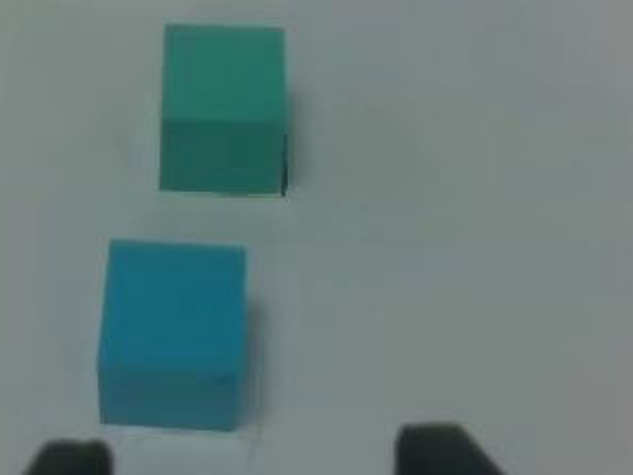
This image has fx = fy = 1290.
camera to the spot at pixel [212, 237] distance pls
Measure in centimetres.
43.0 cm.
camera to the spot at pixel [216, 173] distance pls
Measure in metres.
0.431 m.
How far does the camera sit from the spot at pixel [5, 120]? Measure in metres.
0.447 m.
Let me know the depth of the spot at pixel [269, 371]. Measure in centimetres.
40.3 cm.
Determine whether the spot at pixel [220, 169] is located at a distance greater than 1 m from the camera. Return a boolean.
False
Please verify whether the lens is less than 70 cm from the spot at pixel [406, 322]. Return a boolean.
True
